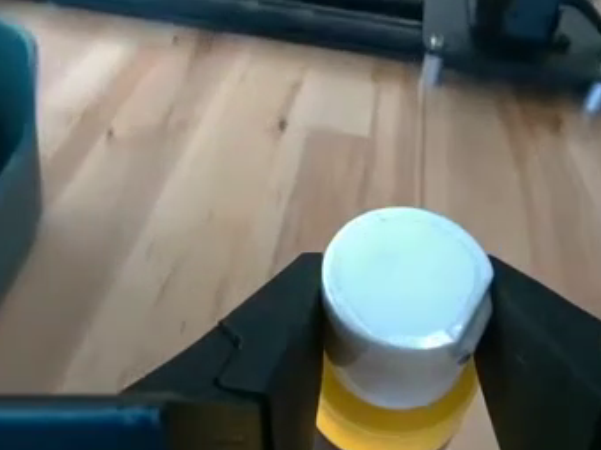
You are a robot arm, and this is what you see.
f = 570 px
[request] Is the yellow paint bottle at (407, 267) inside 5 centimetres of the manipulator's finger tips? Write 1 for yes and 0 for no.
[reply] 1
